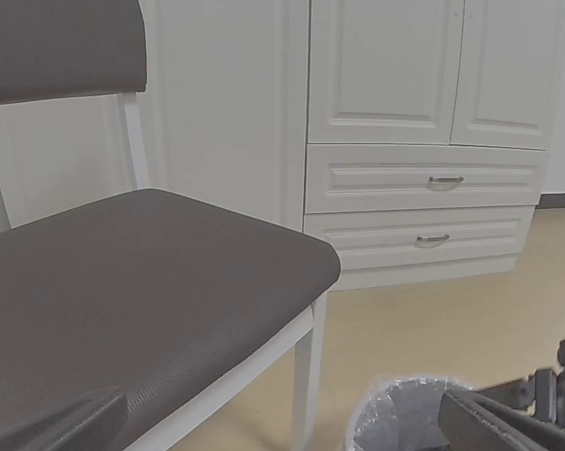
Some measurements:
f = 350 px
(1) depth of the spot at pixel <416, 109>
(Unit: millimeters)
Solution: That's 825 millimeters.
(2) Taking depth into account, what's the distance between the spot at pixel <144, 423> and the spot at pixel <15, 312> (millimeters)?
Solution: I'd say 156 millimeters.
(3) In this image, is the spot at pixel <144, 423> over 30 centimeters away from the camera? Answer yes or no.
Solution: no
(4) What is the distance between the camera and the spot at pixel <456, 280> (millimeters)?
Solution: Estimated at 1080 millimeters.
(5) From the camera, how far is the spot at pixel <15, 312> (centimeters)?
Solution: It's roughly 23.6 centimeters from the lens.
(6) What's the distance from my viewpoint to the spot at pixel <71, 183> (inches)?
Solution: 30.3 inches from the camera.
